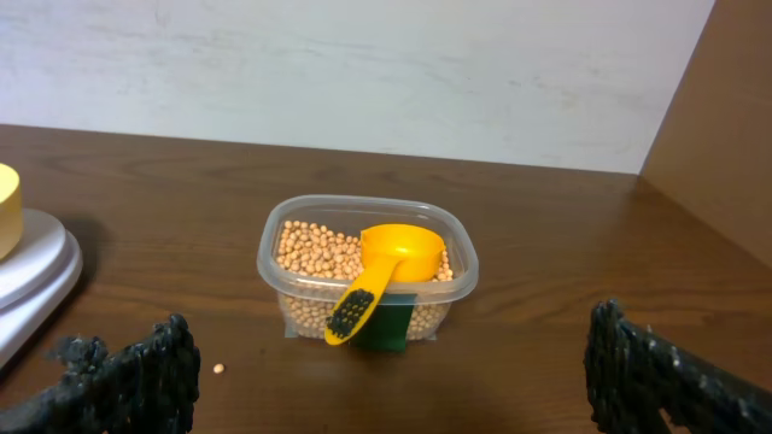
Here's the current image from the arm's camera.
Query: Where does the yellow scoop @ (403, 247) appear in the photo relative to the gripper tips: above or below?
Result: above
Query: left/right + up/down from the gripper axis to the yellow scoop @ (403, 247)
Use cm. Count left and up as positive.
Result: [-1.5, -7.9]
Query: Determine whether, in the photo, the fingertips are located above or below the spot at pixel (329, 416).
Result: above
